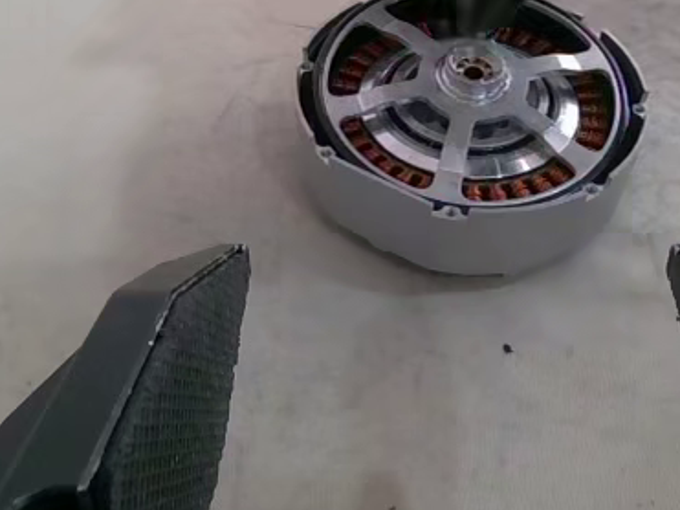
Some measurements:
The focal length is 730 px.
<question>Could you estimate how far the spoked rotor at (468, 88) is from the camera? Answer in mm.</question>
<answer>165 mm</answer>
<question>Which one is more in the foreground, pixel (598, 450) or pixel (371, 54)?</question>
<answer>pixel (598, 450)</answer>
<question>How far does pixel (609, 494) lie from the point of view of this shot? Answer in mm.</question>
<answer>140 mm</answer>
